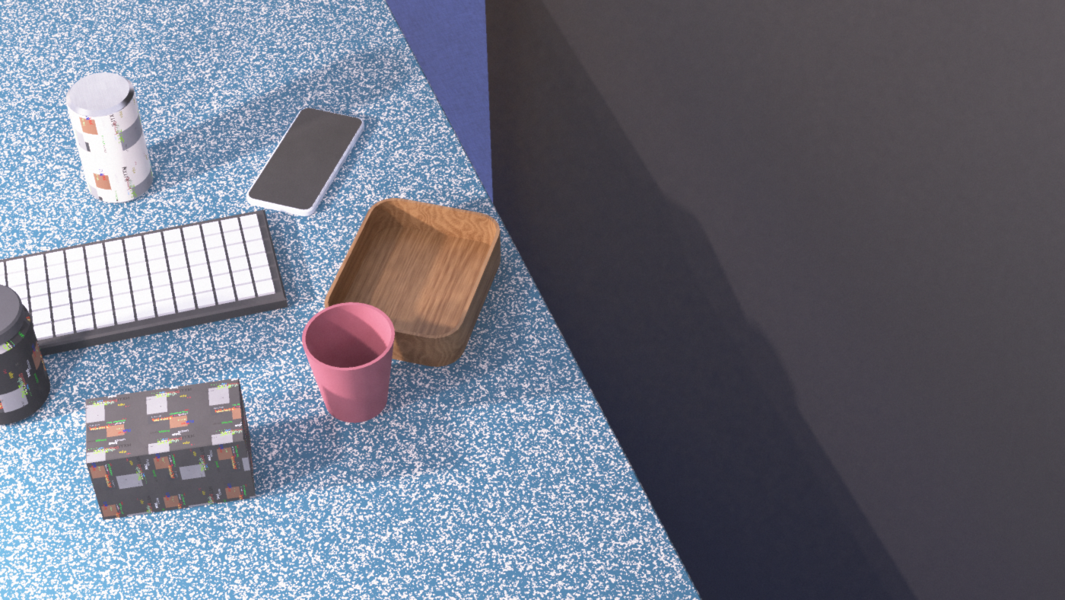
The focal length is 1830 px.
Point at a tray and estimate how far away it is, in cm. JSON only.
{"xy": [421, 275], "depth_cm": 176.7}
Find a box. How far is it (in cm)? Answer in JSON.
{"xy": [169, 448], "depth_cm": 152.2}
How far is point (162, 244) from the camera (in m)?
1.784
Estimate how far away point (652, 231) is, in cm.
203.5
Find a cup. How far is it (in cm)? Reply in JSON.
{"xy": [350, 347], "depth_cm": 165.7}
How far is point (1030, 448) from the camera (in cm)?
132.8
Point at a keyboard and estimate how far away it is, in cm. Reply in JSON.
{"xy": [147, 282], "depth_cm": 174.6}
